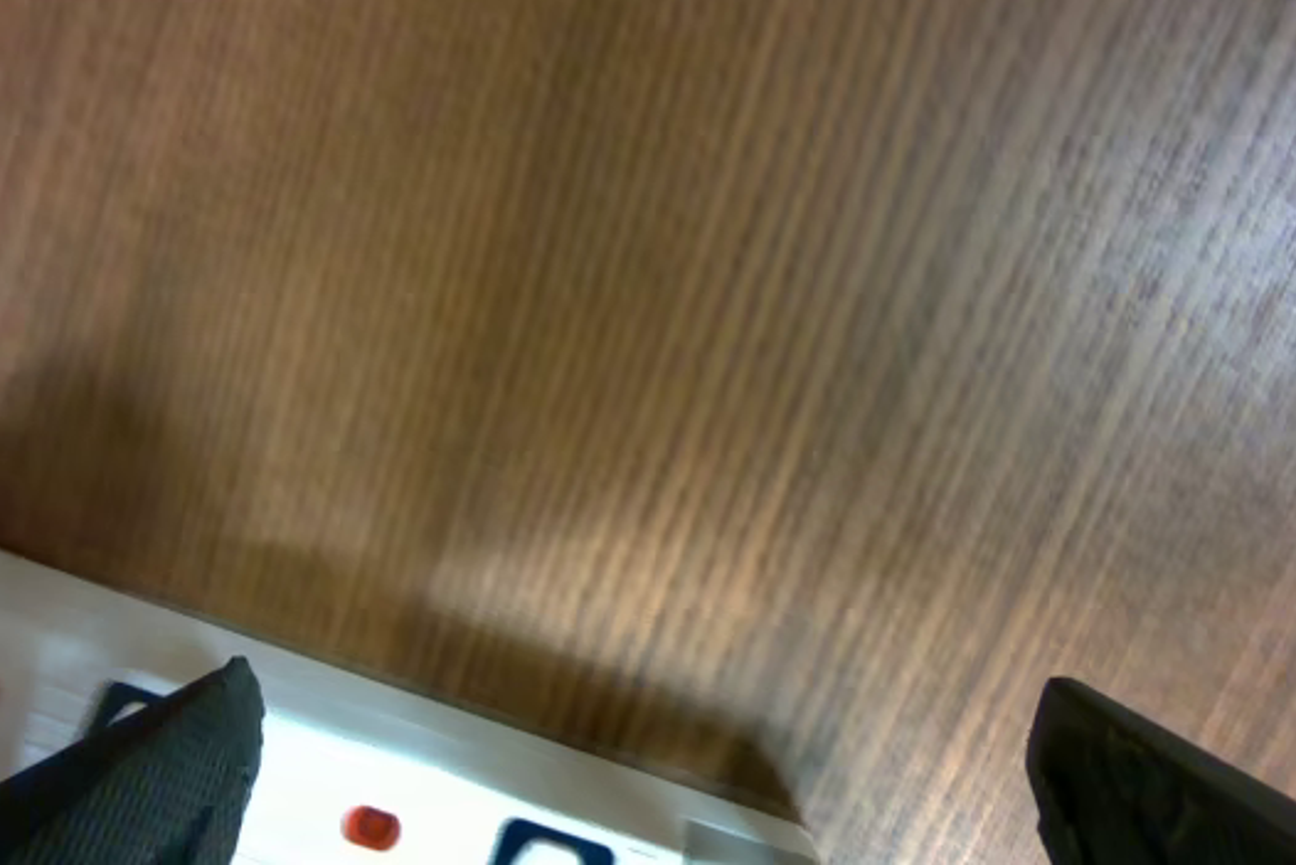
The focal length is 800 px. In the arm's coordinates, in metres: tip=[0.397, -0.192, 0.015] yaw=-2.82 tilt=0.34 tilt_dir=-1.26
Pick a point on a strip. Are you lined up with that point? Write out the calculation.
Strip: at (439, 772)
Spot straight below the gripper: (647, 637)
Offset right in the image ≈ -0.027 m
Offset up in the image ≈ -0.011 m
Image right, in the arm's axes = (cos(yaw), sin(yaw)) = (cos(-2.82), sin(-2.82)) = (-0.949, -0.316)
Image up, in the arm's axes = (-sin(yaw), cos(yaw)) = (0.316, -0.949)
Move = offset right * image right + offset up * image up = -0.027 * (-0.949, -0.316) + (-0.011) * (0.316, -0.949) = (0.022, 0.019) m
New position = tip + move = (0.397, -0.192) + (0.022, 0.019) = (0.419, -0.173) m
Distance to move = sqrt(0.022^2 + 0.019^2) = 0.029 m
Lined up (within 0.02 m)? 0.029 >= 0.02, so no
